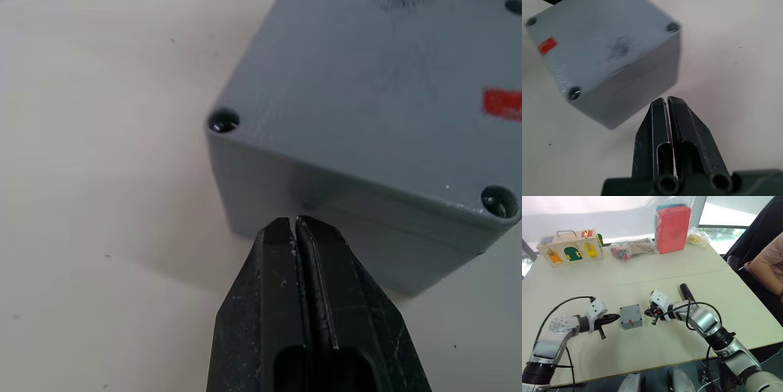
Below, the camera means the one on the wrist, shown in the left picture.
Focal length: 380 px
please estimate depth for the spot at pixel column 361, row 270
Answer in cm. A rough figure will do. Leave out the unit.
7
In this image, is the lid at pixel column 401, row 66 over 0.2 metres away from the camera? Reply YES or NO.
NO.
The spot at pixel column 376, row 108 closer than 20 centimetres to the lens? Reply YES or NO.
YES.
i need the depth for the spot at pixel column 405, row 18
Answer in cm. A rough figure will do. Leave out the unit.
11
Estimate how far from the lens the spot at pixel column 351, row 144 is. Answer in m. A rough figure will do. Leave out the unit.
0.09
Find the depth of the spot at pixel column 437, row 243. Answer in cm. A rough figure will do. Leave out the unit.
9
